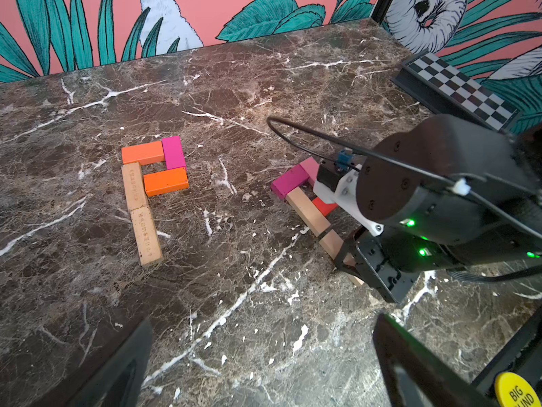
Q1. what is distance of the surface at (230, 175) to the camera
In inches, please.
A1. 14.7 inches

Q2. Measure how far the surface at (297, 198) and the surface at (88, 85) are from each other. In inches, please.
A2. 17.1 inches

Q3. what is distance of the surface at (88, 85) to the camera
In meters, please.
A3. 0.406 meters

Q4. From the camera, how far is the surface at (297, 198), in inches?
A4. 14.0 inches

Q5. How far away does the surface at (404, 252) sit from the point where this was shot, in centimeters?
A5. 22.0 centimeters

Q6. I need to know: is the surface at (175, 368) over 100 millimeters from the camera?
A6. yes

